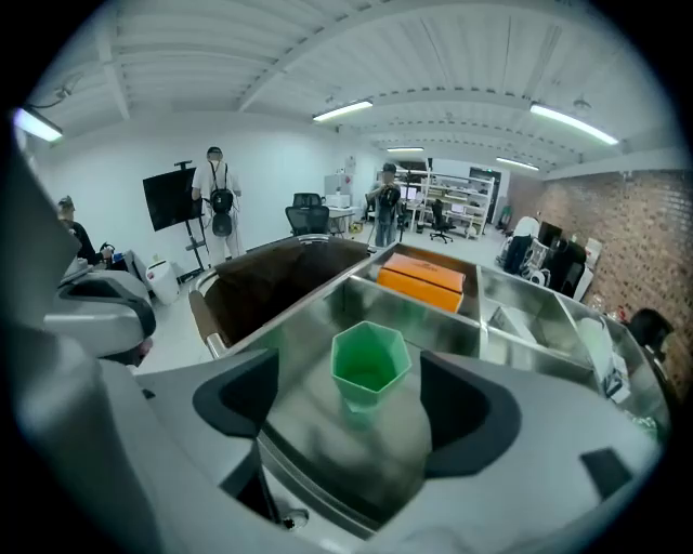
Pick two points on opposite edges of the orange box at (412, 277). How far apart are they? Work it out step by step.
Actual size ≈ 14.7 cm
Opposite edges: (382, 267), (463, 294)
Apparent size = sqrt((463 - 382)^2 + (294 - 267)^2) = 85 px
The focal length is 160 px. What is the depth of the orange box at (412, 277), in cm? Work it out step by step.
Depth = focal length * actual size / apparent size = 160 * 14.7 / 85 = 27.7 cm
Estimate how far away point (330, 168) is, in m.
3.622
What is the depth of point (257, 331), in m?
0.160
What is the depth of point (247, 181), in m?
2.456
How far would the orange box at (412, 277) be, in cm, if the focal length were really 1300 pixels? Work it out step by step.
Depth = focal length * actual size / apparent size = 1300 * 14.7 / 85 = 224.8 cm
